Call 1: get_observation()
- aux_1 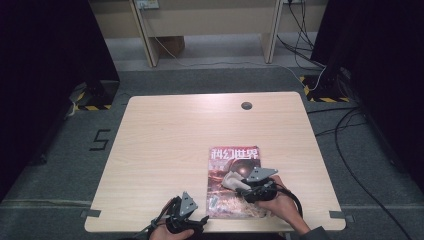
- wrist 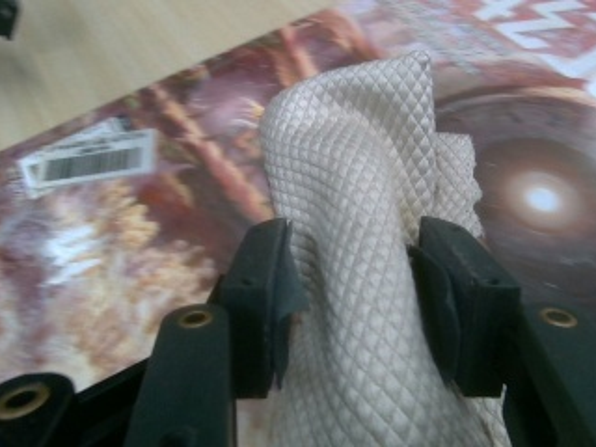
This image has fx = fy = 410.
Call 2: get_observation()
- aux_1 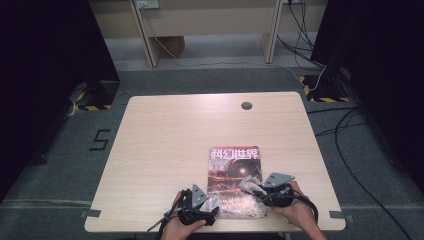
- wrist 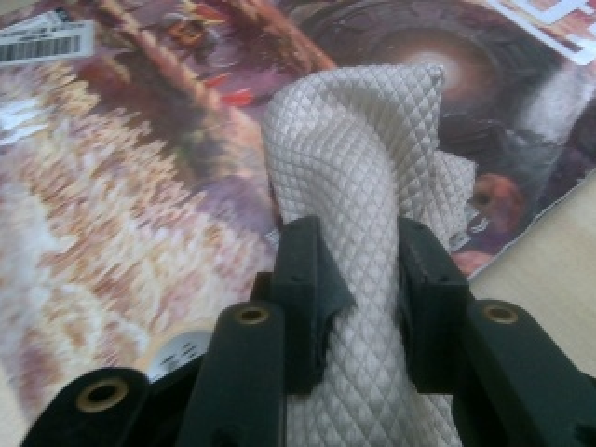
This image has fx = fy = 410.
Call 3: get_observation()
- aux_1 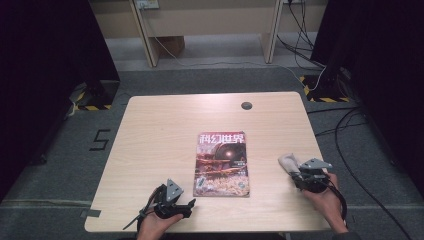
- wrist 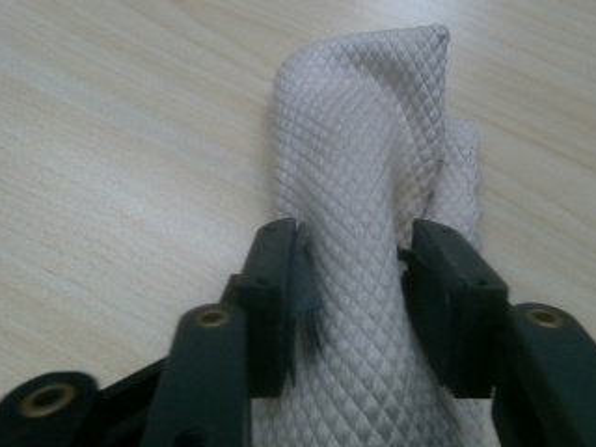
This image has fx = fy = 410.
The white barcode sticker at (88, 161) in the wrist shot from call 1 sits 14 cm from the camera.
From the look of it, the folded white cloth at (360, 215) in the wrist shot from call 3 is 9 cm from the camera.
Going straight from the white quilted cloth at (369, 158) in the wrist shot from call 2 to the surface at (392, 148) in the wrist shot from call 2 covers 1 cm.
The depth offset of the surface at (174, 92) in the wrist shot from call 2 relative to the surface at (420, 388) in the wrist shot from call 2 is 7 cm.
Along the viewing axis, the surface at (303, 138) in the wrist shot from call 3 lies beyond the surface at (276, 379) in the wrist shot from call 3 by 3 cm.
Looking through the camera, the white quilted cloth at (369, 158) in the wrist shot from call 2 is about 9 cm away.
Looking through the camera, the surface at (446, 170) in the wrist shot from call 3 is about 12 cm away.
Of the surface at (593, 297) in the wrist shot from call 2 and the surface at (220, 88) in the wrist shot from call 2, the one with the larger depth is the surface at (220, 88) in the wrist shot from call 2.
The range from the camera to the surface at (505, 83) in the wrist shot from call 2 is 15 cm.
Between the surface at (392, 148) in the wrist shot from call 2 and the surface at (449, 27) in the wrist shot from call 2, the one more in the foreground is the surface at (392, 148) in the wrist shot from call 2.
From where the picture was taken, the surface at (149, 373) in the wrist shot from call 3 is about 6 cm away.
